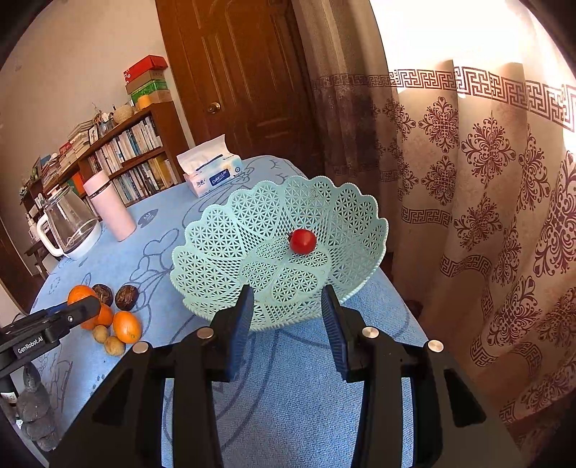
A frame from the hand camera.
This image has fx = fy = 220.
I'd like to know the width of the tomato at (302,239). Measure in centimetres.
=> 2.9 cm
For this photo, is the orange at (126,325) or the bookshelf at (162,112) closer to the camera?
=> the orange
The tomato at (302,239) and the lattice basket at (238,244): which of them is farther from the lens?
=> the lattice basket
